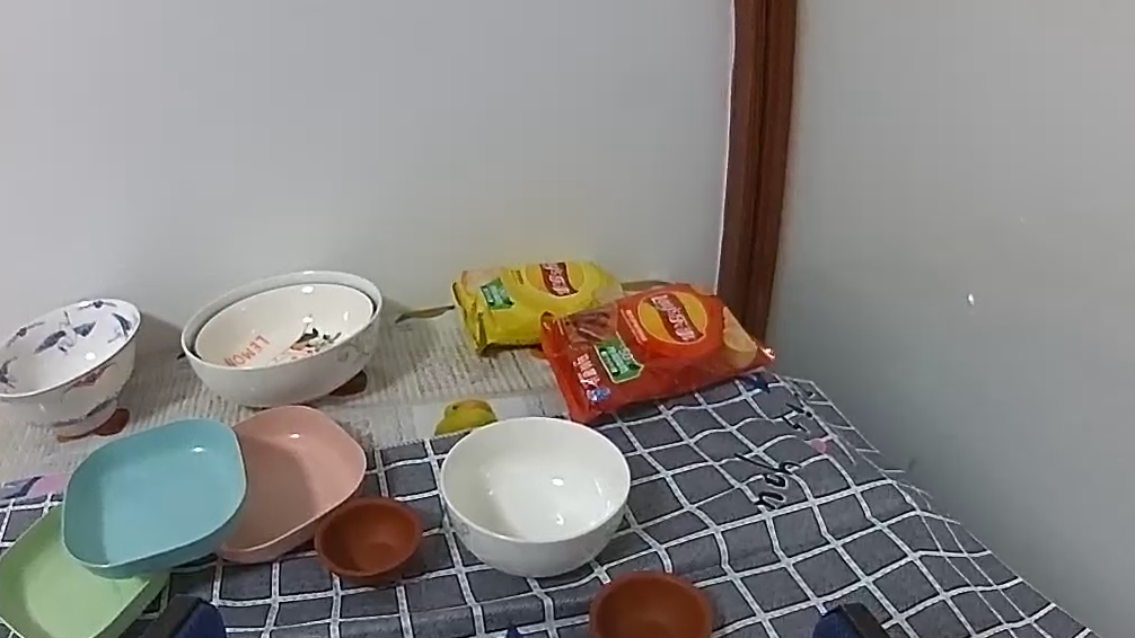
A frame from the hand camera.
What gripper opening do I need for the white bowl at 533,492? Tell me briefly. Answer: It's about 4.7 inches across.
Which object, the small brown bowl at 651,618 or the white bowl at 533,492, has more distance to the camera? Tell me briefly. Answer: I'd go with the white bowl.
